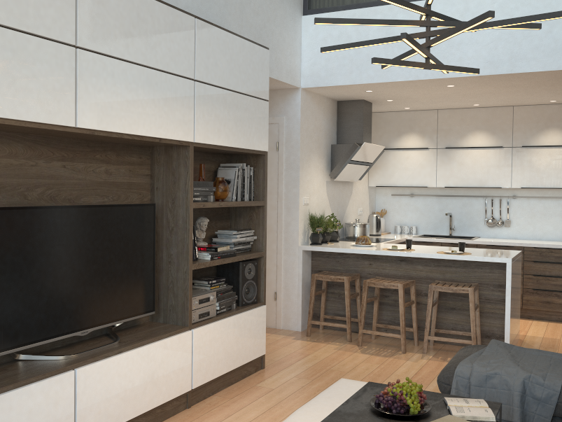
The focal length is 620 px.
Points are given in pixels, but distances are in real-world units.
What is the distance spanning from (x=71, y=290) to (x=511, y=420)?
243cm

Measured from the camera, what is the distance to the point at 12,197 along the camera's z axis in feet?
10.1

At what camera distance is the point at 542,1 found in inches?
201

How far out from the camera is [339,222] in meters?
7.12

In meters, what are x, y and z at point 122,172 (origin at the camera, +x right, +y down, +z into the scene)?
(-0.97, -0.24, 3.79)

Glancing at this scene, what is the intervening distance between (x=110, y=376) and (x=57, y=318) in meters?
0.42

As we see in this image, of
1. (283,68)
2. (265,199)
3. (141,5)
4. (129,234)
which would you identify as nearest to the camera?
(141,5)

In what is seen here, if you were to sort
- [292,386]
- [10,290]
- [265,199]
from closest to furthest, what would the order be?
[10,290]
[292,386]
[265,199]

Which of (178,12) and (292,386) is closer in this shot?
(178,12)

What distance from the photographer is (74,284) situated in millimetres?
3284

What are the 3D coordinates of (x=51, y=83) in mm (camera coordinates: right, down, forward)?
(-1062, -589, 2854)

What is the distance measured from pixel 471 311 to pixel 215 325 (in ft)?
7.54

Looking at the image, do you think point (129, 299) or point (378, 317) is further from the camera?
point (378, 317)

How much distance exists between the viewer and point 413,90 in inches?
243

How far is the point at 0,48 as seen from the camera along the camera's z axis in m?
2.60

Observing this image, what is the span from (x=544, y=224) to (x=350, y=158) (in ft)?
8.47

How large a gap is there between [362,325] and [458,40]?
264cm

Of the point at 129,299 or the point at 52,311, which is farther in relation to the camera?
the point at 129,299

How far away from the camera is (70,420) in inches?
119

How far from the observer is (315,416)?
382 cm

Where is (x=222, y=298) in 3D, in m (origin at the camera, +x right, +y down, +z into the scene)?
(-0.41, 0.61, 4.35)

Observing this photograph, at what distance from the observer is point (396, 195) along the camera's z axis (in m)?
8.09

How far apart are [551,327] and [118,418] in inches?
193
